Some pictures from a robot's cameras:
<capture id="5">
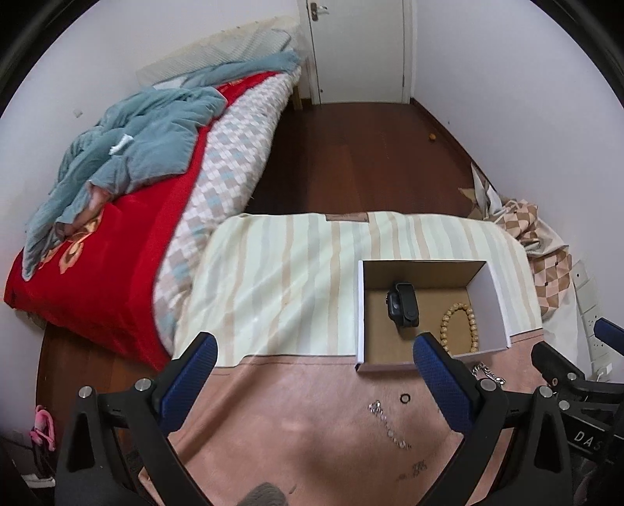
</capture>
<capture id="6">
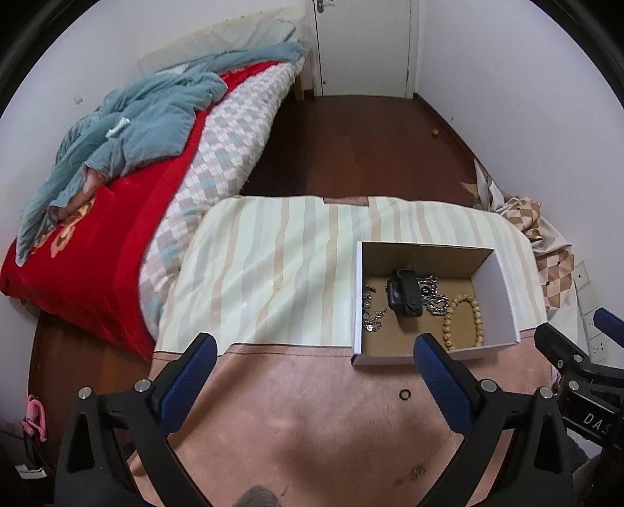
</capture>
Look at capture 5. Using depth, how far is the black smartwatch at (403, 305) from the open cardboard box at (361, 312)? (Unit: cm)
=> 5.6 centimeters
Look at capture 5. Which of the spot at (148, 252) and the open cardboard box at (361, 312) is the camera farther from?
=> The spot at (148, 252)
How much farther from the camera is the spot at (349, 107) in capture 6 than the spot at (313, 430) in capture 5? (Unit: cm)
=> 138.9 centimeters
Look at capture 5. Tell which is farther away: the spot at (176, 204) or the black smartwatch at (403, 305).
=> The spot at (176, 204)
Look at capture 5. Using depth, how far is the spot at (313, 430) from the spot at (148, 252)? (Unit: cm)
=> 37.6 centimeters
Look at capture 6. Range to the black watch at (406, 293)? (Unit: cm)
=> 23.3 centimeters
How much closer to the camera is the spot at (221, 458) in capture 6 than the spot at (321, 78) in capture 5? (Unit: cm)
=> 146.6 centimeters
